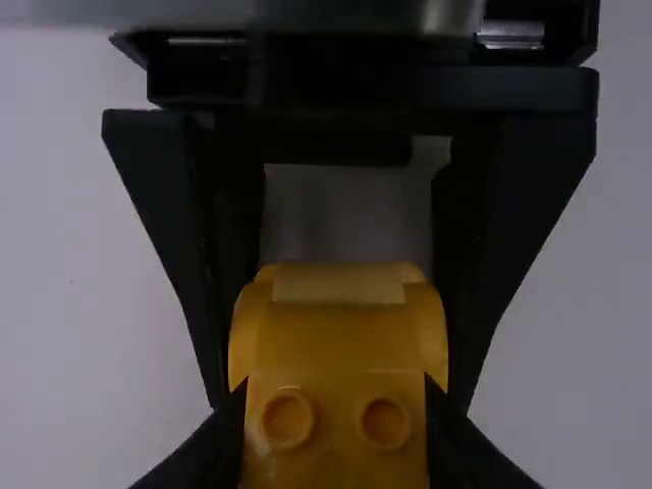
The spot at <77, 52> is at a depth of 18.3 centimeters.
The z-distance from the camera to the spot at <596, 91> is 7.5 centimeters.
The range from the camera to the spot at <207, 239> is 9.0 centimeters.
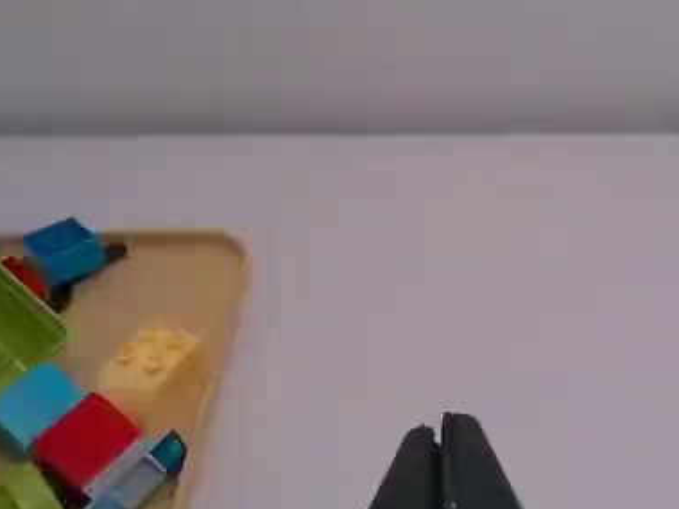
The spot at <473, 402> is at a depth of 33.7 centimeters.
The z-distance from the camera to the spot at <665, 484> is 29.0 centimeters.
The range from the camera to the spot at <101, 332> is 39.3 centimeters.
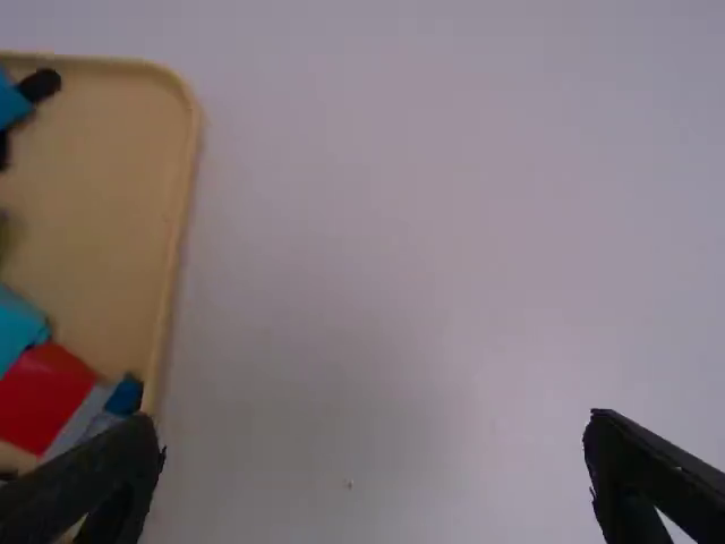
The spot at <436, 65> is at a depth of 24.2 centimeters.
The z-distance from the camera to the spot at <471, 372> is 20.9 centimeters.
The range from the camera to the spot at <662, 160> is 23.2 centimeters.
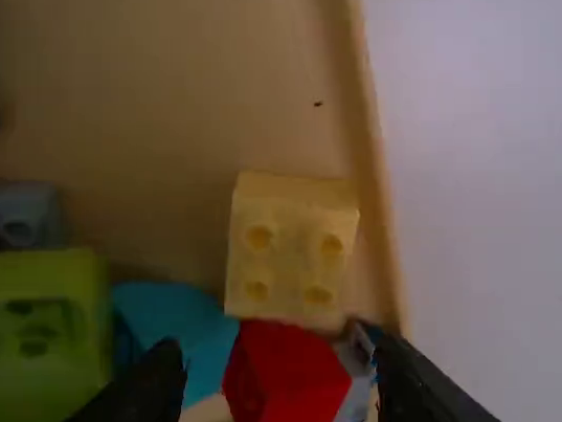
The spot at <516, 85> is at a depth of 11.3 centimeters.
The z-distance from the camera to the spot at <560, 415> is 18.2 centimeters.
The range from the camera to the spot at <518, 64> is 11.1 centimeters.
